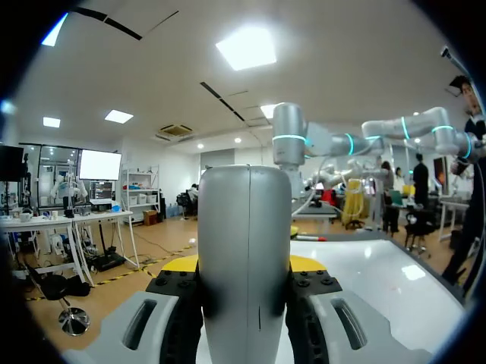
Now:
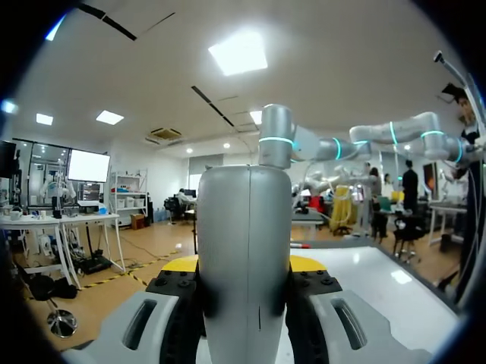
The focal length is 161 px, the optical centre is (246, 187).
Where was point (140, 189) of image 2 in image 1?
[152, 186]
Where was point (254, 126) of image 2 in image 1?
[265, 120]
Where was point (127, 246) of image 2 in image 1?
[140, 242]
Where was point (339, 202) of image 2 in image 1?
[352, 196]
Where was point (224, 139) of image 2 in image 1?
[235, 133]
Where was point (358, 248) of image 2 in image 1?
[370, 241]
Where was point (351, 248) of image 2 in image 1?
[363, 241]
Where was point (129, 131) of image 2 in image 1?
[138, 129]
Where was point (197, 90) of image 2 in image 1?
[206, 86]
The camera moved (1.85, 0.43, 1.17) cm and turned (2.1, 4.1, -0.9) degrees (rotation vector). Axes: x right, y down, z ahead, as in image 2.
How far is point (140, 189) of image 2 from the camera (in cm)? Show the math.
Match in image 1: (152, 186)
Lens distortion: too large to triangulate
Depth ≈ 414.2 cm
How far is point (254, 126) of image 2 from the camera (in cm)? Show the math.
Match in image 1: (265, 120)
Lens distortion: too large to triangulate
Depth ≈ 366.7 cm
